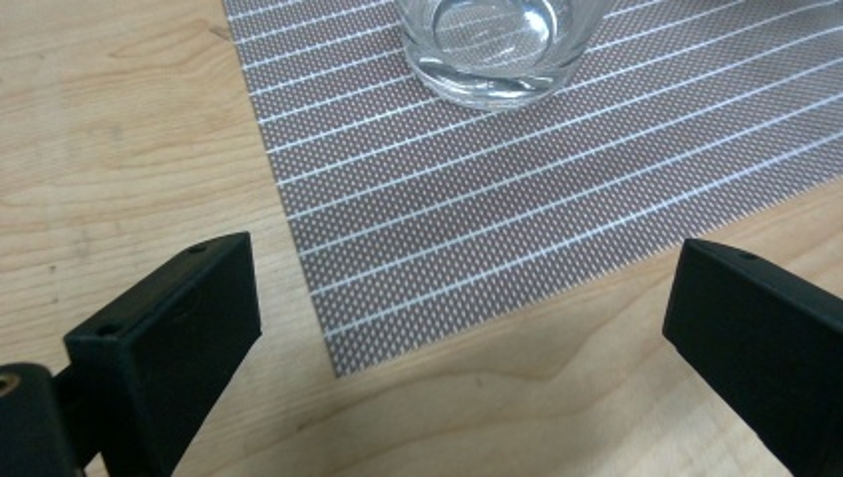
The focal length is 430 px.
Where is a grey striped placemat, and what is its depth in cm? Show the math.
Pixel: (464, 209)
Opposite edges: (281, 187), (808, 187)
Size in the image = 808 - 281 = 527 px
Physical size ≈ 17.0 cm
Depth = focal length × physical size / size in the image = 430 × 17.0 / 527 = 13.9 cm
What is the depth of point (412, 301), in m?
0.125
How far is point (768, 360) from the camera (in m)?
0.070
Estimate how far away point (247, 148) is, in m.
0.144
